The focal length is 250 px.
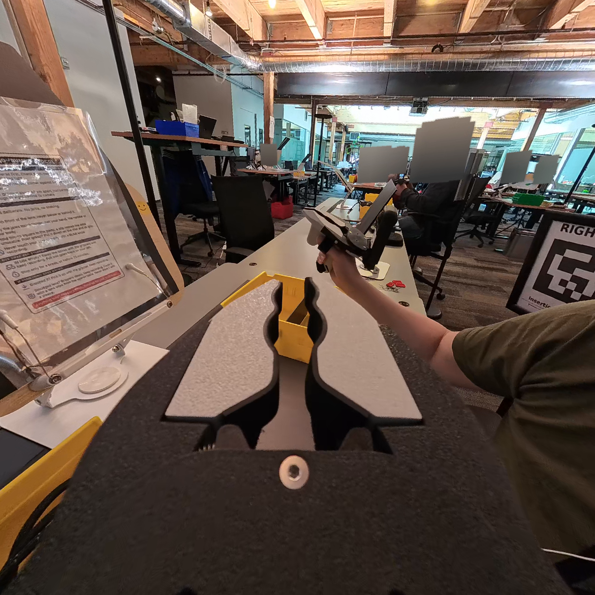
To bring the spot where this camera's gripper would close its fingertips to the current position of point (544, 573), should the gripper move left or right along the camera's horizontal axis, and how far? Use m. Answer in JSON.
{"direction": "right", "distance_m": 0.042}

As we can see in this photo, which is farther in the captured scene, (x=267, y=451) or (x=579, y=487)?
(x=579, y=487)

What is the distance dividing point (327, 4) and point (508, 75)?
11.462 feet

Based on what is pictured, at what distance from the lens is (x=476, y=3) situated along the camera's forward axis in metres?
3.498

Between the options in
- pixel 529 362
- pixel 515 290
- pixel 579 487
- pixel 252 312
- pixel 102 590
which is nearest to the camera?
pixel 102 590

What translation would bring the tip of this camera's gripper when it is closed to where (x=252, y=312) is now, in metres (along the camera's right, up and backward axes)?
(-0.017, -0.014, 0.044)

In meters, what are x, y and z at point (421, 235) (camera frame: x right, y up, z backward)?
(1.054, 0.522, -2.120)

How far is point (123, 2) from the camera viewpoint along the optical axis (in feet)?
12.893

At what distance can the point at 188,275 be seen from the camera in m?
2.515

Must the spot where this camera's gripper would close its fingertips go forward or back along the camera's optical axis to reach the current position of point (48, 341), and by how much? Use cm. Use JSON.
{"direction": "forward", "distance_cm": 16.4}

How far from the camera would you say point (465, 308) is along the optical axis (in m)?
2.285

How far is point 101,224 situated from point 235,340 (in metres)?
0.427

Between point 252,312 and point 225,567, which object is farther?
point 252,312

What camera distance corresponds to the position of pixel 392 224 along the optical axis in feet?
1.509

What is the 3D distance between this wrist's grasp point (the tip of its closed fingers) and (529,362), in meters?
0.400

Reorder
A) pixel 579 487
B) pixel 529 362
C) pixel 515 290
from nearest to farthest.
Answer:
1. pixel 579 487
2. pixel 529 362
3. pixel 515 290

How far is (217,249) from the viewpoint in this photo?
3192mm

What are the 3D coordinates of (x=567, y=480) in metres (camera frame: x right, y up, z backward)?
(0.303, -0.205, -0.280)

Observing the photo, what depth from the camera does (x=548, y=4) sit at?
3.904 metres

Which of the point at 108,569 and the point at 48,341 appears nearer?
the point at 108,569

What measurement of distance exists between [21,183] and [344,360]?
0.443m

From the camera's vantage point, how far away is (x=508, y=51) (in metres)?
4.207

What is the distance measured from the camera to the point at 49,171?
0.328 metres

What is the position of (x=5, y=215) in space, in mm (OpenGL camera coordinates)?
(-337, 95, -288)

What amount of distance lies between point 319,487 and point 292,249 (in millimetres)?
1314

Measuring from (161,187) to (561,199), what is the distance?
6.154m

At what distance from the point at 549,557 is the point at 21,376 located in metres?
0.625
